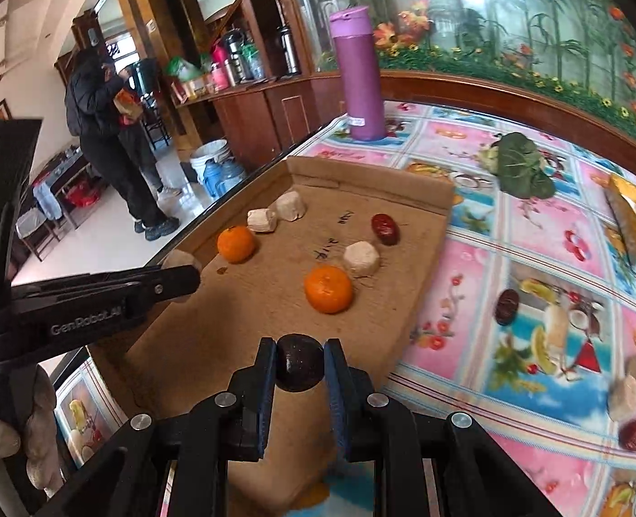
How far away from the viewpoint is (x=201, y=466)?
0.158 ft

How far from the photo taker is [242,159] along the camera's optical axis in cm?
166.8

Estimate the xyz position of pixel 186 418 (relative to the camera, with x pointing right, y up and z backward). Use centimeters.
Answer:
(-3.9, -4.8, -6.7)

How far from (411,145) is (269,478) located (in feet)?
1.422

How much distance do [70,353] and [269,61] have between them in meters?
1.576

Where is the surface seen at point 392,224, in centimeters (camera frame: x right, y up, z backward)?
(6.4, 3.0, -23.2)

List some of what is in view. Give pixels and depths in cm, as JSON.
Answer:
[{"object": "tray", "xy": [419, 296], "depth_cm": 19.0}, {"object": "dark round fruit", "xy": [300, 362], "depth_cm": 11.1}, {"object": "dark date", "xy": [506, 306], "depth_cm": 16.6}]

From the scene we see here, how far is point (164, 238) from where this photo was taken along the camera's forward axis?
5.731 feet

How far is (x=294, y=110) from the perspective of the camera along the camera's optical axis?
4.351 ft

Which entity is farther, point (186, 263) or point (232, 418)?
point (186, 263)

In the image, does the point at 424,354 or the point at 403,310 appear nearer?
the point at 424,354

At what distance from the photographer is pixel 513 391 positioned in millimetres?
135

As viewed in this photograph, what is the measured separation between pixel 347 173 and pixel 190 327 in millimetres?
222

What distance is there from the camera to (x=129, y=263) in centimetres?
162.9

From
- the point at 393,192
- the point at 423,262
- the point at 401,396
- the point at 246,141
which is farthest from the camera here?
the point at 246,141

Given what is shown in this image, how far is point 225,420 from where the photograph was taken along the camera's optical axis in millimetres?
69

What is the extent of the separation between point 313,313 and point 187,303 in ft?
0.393

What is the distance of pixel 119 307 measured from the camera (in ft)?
0.289
